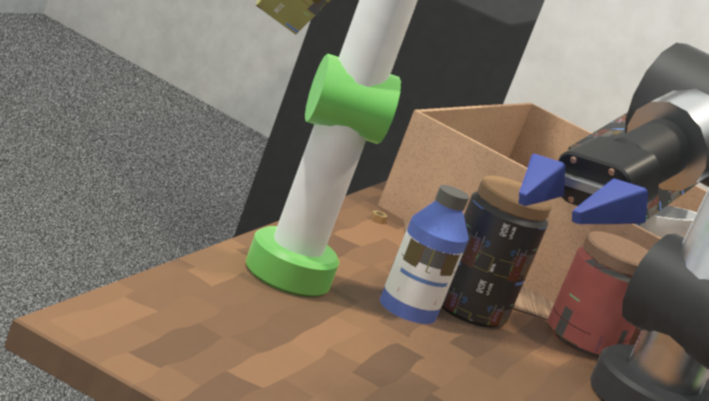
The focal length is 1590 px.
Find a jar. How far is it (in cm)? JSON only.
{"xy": [596, 294], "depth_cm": 157.9}
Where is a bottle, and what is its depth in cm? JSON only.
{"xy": [427, 258], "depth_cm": 150.1}
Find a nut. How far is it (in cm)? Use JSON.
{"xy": [379, 217], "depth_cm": 176.0}
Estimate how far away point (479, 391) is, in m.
1.422
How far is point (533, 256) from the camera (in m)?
1.565
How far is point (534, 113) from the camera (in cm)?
203.3
